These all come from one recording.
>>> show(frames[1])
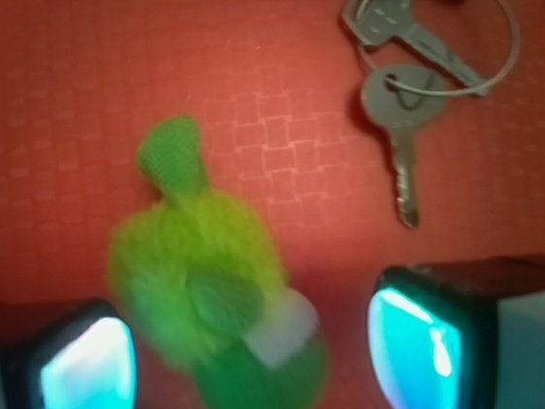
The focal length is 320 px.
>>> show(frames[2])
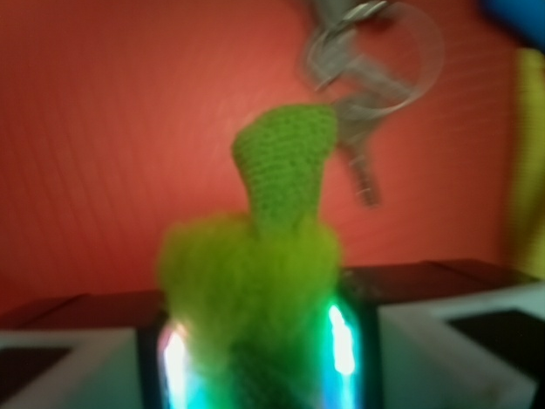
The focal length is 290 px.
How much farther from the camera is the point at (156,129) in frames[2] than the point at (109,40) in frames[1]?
1.1 inches
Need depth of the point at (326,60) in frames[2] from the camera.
about 5.4 inches
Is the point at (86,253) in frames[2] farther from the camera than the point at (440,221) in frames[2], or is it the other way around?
the point at (440,221) in frames[2]
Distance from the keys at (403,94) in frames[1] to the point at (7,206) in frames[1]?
about 5.2 inches
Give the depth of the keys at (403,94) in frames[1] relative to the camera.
about 4.2 inches
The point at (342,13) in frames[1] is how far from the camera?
about 4.3 inches
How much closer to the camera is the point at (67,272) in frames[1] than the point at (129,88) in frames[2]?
1.2 inches
